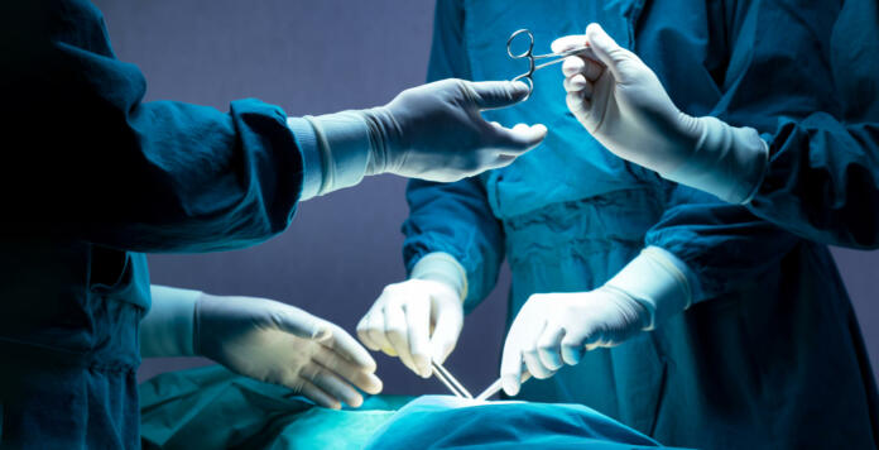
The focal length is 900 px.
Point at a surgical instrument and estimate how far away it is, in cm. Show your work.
Location: (537, 57)
Endpoints: (510, 57), (590, 51)
Size in the image = √((590 - 510)² + (57 - 51)²) = 80 px
True size ≈ 8.5 cm
Depth = focal length × true size / size in the image = 900 × 8.5 / 80 = 95.6 cm
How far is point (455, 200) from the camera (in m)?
1.23
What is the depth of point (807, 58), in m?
0.96
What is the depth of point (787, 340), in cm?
99.0
